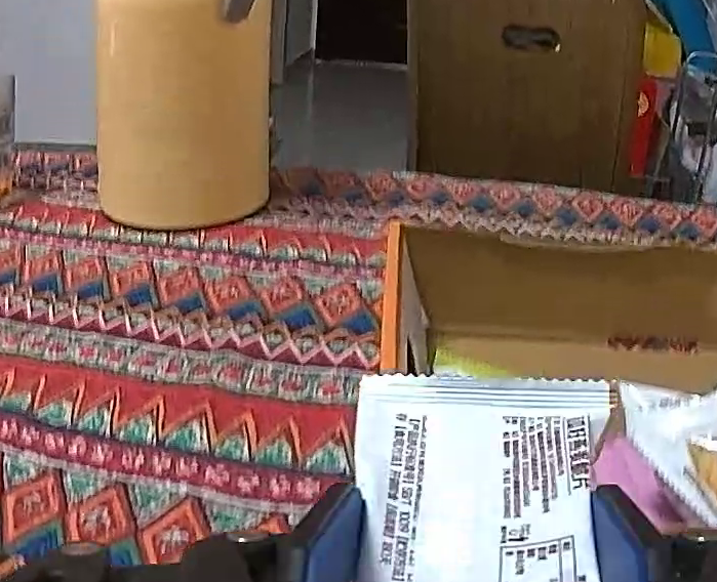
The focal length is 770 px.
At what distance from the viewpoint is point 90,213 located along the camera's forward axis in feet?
1.97

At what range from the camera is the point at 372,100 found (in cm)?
393.0

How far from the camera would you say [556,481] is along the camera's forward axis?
14.8cm

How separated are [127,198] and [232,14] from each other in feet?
0.52

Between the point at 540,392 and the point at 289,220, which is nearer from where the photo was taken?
the point at 540,392

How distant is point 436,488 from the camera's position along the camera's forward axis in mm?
151

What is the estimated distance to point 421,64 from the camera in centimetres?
111.3

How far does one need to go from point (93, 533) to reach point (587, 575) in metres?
0.23

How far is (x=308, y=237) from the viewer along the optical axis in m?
0.57

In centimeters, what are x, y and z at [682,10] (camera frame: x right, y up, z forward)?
(110.5, 100.2, 239.3)

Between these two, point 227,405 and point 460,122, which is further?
point 460,122

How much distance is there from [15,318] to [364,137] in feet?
9.84

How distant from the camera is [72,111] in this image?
2.83 metres

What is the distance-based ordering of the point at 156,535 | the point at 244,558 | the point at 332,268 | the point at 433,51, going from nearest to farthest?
the point at 244,558
the point at 156,535
the point at 332,268
the point at 433,51

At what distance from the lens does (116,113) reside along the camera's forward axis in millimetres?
543

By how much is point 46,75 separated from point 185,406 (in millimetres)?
2801

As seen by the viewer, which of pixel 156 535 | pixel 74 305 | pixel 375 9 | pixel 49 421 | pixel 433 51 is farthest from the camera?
pixel 375 9

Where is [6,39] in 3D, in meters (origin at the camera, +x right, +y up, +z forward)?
(-1.428, 0.989, 2.715)

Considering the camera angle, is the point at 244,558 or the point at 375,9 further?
the point at 375,9

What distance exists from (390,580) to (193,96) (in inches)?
17.79

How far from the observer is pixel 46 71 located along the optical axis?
2763mm

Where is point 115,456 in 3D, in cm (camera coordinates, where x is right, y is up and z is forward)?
(-11.7, -7.6, 34.5)

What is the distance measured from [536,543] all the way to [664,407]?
0.24 m
